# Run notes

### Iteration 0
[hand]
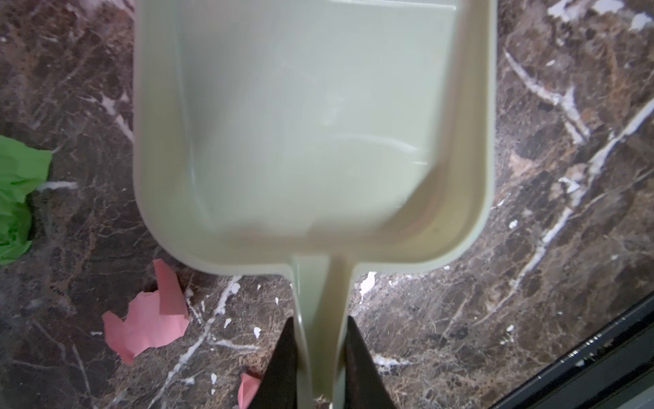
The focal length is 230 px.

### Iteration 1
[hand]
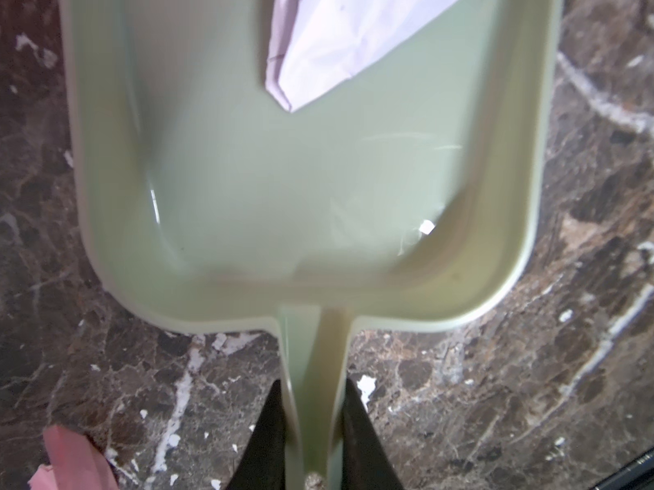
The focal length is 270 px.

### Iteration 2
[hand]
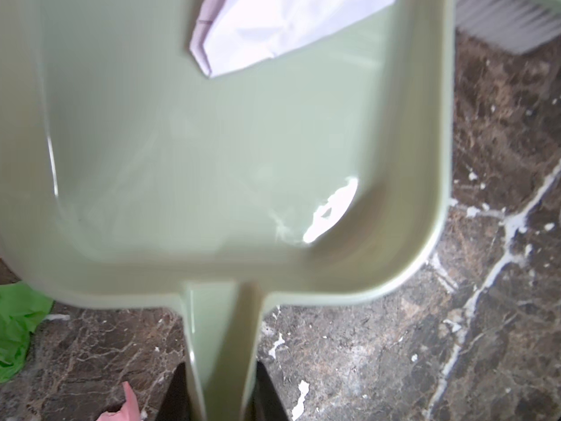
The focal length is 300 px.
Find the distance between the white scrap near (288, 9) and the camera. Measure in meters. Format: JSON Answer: {"answer_m": 0.096}
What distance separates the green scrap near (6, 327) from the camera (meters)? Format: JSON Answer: {"answer_m": 0.216}
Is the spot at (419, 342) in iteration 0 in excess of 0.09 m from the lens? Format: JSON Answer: {"answer": true}
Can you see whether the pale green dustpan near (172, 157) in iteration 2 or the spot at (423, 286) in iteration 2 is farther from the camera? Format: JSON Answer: {"answer": "spot at (423, 286) in iteration 2"}
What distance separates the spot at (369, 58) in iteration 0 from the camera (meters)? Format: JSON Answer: {"answer_m": 0.105}
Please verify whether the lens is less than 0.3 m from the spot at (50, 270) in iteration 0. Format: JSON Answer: {"answer": true}
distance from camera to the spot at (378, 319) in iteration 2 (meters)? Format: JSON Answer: {"answer_m": 0.267}
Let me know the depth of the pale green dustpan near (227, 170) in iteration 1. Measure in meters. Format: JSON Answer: {"answer_m": 0.093}
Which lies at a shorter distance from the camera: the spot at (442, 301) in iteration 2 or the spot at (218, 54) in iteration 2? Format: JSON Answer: {"answer": "spot at (218, 54) in iteration 2"}
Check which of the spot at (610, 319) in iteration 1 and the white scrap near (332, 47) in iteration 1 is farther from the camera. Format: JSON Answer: {"answer": "spot at (610, 319) in iteration 1"}
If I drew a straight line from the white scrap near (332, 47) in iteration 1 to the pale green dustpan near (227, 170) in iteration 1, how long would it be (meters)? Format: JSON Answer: {"answer_m": 0.050}
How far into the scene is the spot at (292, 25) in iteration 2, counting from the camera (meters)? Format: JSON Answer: {"answer_m": 0.097}
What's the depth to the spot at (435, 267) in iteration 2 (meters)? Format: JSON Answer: {"answer_m": 0.275}
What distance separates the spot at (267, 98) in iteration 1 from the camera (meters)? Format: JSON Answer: {"answer_m": 0.089}
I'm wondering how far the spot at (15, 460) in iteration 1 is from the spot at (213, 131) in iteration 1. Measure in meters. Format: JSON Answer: {"answer_m": 0.198}
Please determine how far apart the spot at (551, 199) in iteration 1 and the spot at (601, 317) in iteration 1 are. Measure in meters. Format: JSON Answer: {"answer_m": 0.059}
